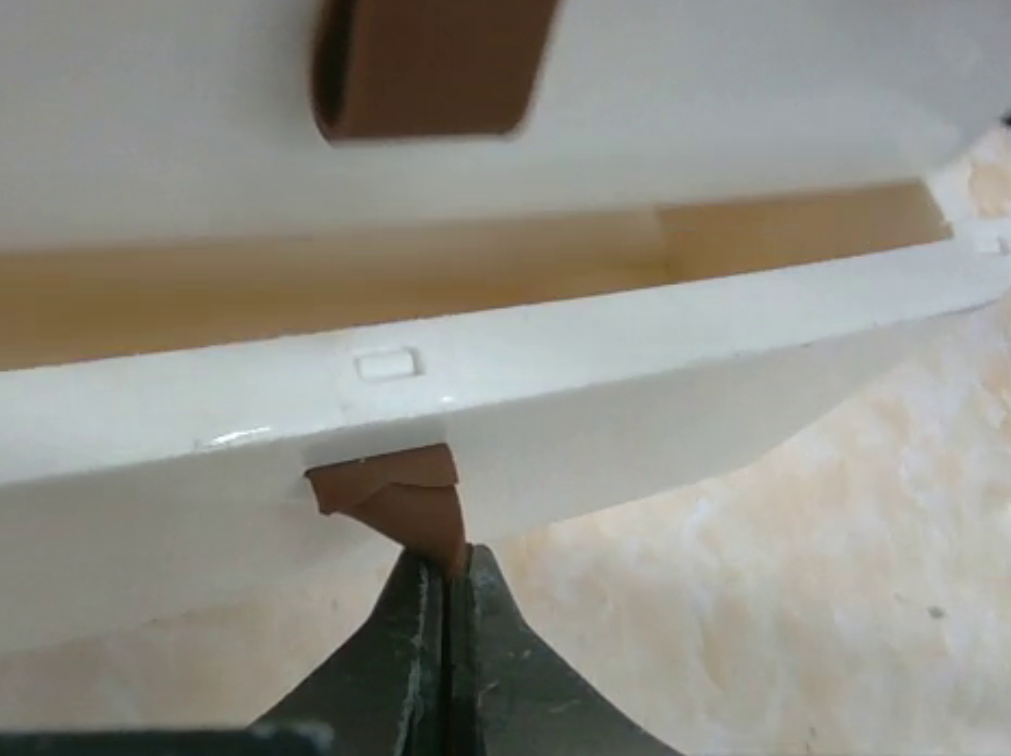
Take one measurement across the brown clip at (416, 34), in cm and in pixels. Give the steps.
Real size ~ 2.2 cm
Edge pixels: (318, 34), (548, 34)
Size in pixels = 548 - 318 = 230 px
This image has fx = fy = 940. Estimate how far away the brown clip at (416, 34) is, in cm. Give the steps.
Distance from the camera = focal length * real size / size in pixels = 940 * 2.2 / 230 = 9.0 cm
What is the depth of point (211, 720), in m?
0.239
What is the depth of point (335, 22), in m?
0.088
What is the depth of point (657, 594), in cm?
29.7
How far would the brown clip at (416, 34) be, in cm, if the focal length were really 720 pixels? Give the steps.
Distance from the camera = focal length * real size / size in pixels = 720 * 2.2 / 230 = 6.9 cm
